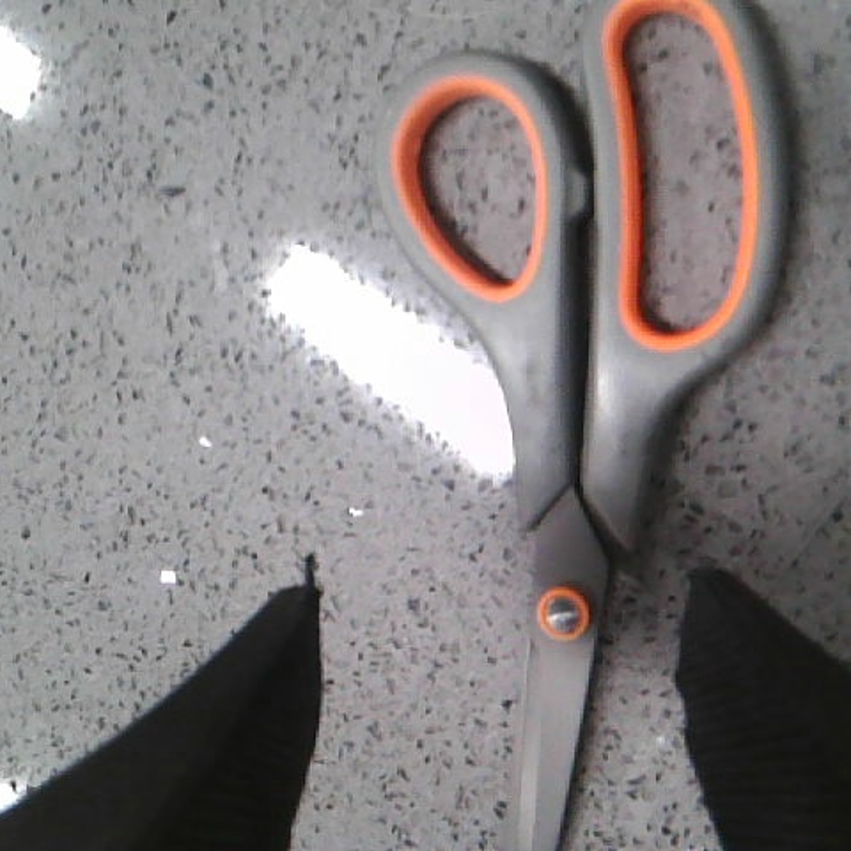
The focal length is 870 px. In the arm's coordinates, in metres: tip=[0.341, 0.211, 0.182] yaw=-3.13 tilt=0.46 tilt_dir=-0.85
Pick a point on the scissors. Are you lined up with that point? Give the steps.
Scissors: pixel (594, 376)
Going straight down, the gripper lands at: (594, 562)
Offset right in the picture ≈ 0.002 m
Offset up in the picture ≈ 0.036 m
Picture right, in the arm's axes = (cos(yaw), sin(yaw)) = (cos(-3.13), sin(-3.13)) = (-1.000, -0.012)
Picture up, in the arm's axes = (-sin(yaw), cos(yaw)) = (0.012, -1.000)
Move = offset right × picture right + offset up × picture up = 0.002 × (-1.000, -0.012) + 0.036 × (0.012, -1.000) = (-0.002, -0.036) m
New position = tip + move = (0.341, 0.211) + (-0.002, -0.036) = (0.339, 0.175) m
Length of the move = √((-0.002)² + (-0.036)²) = 0.036 m
Lined up (within 0.02 m)? 0.036 ≥ 0.02, so no
